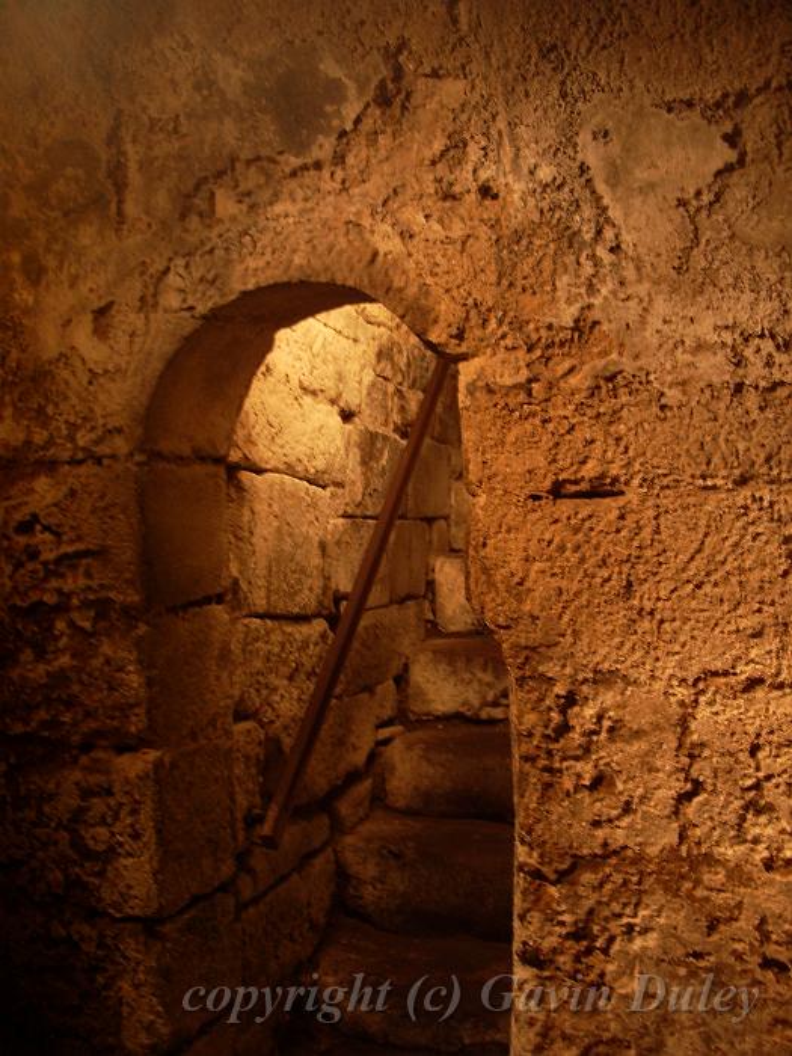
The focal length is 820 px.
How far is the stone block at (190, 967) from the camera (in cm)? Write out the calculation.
Edges: (229, 893), (164, 1055)
Real span ≈ 42.9 cm
Apparent span = √((229 - 164)² + (1055 - 893)²) = 175 px
Depth = focal length · real span / apparent span = 820 · 42.9 / 175 = 201.0 cm
